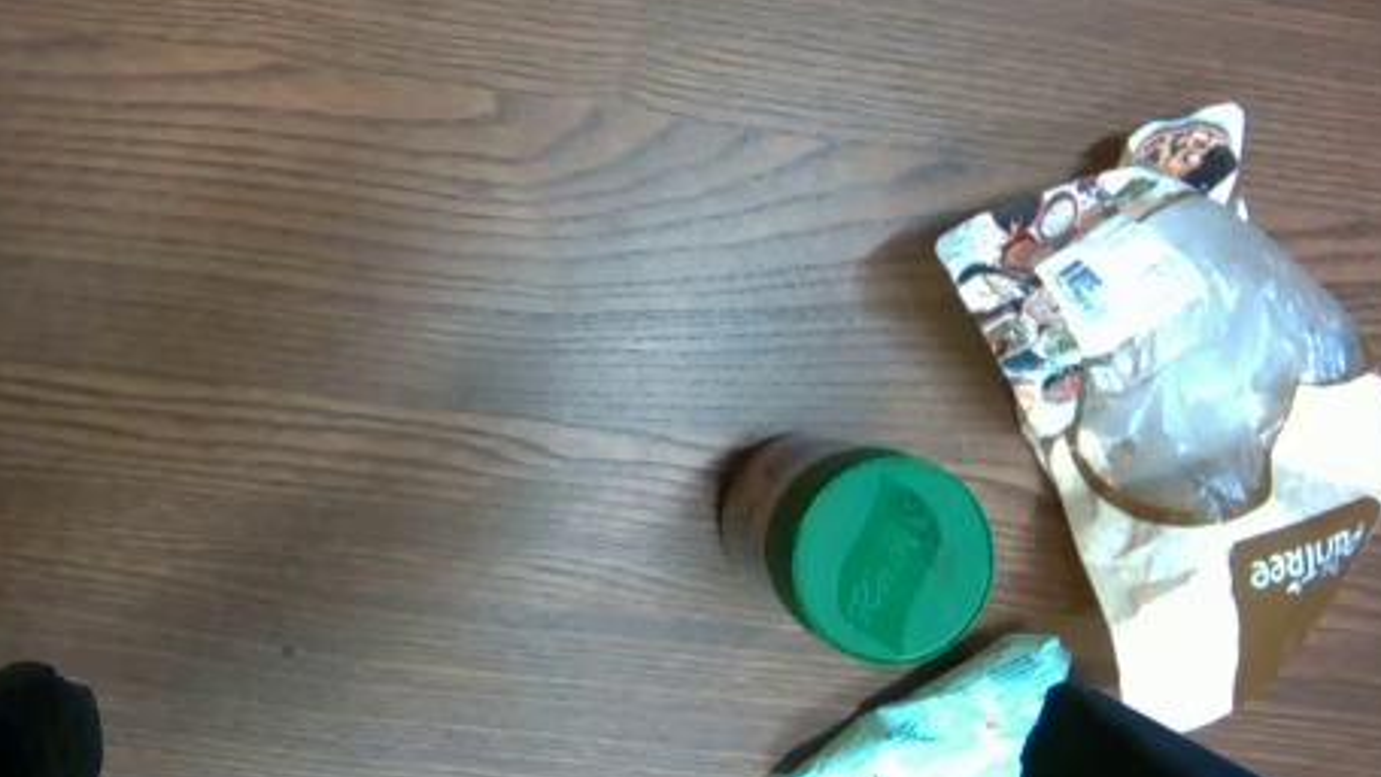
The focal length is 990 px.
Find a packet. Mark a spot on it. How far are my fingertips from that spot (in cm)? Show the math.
Where the fingertips would meet: pixel (544, 725), depth ≈ 9.5 cm
Packet: pixel (1206, 408), depth ≈ 35.9 cm
Forward = object depth - fingertip depth = 35.9 - 9.5 = 26.4 cm
Right of the fingertips ≈ 24.0 cm
Down from the fingertips ≈ -2.2 cm
Distance = √(forward² + right² + down²) = √(26.4² + 24.0² + (-2.2)²) = 35.7 cm
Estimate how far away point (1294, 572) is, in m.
0.348
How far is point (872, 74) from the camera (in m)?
0.385
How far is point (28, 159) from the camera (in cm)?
35.7
